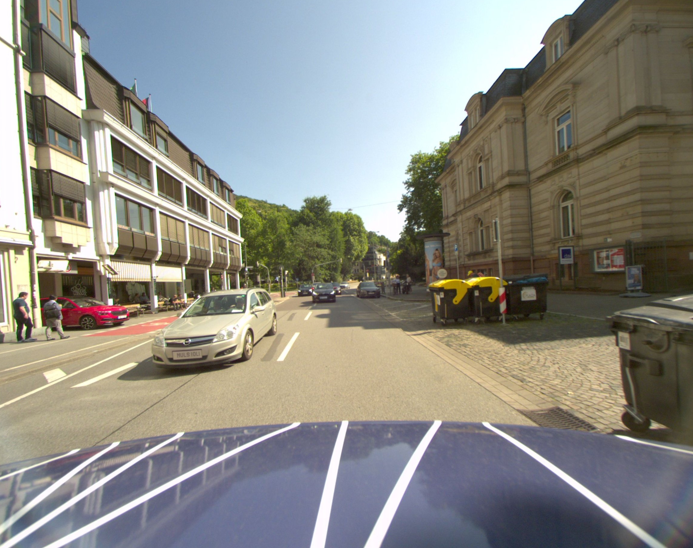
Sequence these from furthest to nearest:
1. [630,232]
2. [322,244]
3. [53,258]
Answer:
[322,244]
[53,258]
[630,232]

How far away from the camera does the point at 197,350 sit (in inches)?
188

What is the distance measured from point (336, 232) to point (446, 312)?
6875cm

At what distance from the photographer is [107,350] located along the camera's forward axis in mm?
8424

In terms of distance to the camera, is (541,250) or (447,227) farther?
(447,227)

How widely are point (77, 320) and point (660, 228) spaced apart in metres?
24.9

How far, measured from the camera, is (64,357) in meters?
7.66

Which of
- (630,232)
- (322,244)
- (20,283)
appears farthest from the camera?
(322,244)

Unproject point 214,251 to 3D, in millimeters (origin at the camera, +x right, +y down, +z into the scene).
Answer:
(-13774, -2285, 28796)

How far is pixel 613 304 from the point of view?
998 cm

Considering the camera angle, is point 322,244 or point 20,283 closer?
point 20,283

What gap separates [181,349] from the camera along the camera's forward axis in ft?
15.7

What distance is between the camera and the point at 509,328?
8.18m

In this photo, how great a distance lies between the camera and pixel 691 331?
227 centimetres

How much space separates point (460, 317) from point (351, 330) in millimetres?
3504

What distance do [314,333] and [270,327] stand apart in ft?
5.57

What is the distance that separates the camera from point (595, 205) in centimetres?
1322

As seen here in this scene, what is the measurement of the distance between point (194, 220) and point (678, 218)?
29.9m

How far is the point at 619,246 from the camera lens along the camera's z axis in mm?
12068

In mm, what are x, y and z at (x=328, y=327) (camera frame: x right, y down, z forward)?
(-658, 1996, 10108)

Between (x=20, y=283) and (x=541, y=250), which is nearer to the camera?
(x=20, y=283)

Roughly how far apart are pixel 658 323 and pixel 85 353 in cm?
1223

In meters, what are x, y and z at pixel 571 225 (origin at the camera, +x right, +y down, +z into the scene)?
(12.17, -2.58, 15.03)
